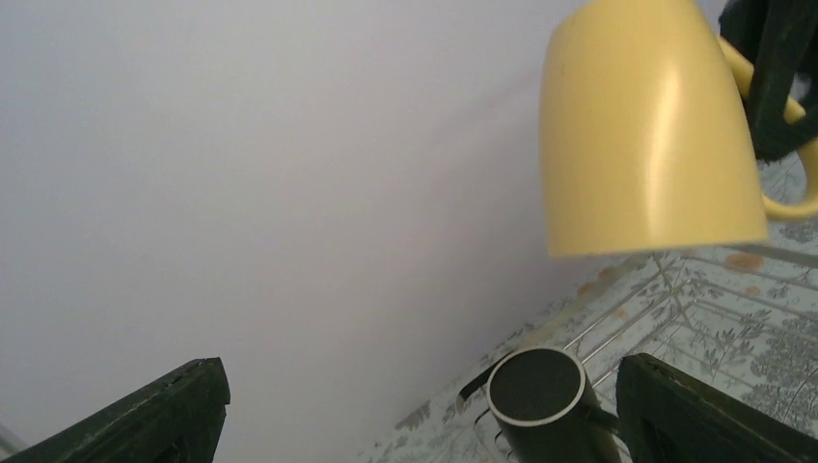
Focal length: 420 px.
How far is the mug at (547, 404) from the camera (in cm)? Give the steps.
Actual size ≈ 8.3 cm
Edge pixels: (489, 404), (598, 404)
Size in pixels = 598 - 489 = 109 px
Distance from the camera = focal length · actual size / size in pixels = 420 · 8.3 / 109 = 32.0 cm
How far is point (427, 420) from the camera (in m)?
0.553
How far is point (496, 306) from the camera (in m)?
0.589
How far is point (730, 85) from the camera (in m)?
0.155
